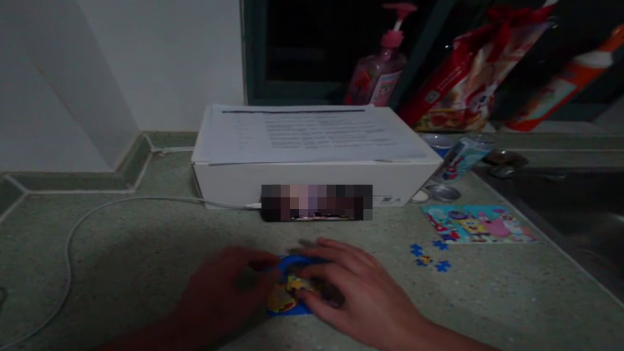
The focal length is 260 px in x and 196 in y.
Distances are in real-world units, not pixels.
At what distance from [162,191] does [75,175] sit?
0.445 ft

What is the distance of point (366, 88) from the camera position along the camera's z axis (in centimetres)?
56.0

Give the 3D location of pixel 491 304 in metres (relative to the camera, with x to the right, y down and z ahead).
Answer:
(0.225, 0.215, 0.328)

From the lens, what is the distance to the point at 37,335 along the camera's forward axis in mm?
195

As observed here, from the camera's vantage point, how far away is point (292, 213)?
0.40 meters

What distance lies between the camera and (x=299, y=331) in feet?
0.82

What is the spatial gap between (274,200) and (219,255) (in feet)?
0.50

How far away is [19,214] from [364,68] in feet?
2.23

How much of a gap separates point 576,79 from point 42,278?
1.00m

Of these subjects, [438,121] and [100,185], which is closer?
[100,185]

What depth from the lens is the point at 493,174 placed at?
1.995 feet

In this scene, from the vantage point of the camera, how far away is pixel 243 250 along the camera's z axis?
0.26 meters

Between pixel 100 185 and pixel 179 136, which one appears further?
pixel 179 136

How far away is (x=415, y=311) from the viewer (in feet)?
0.83

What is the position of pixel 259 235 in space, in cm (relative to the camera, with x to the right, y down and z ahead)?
(-7.9, 11.9, 37.2)

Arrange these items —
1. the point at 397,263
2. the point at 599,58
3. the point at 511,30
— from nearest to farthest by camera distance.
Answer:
the point at 397,263 < the point at 511,30 < the point at 599,58

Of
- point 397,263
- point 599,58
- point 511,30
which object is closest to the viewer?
point 397,263

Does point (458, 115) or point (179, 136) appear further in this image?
point (458, 115)

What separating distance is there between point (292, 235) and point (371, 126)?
0.27 metres

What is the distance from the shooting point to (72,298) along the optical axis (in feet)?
0.79

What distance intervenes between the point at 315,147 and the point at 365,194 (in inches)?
4.68

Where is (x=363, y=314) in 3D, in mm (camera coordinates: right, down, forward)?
(49, 170, 223)

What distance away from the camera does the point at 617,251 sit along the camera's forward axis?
71.7 centimetres
